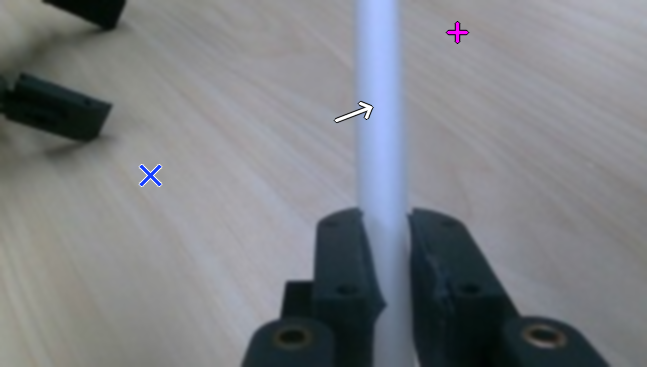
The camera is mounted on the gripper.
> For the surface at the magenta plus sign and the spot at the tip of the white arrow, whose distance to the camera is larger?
surface at the magenta plus sign
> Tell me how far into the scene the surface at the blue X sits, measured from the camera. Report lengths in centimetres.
24
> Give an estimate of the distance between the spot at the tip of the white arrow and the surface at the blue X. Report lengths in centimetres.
15
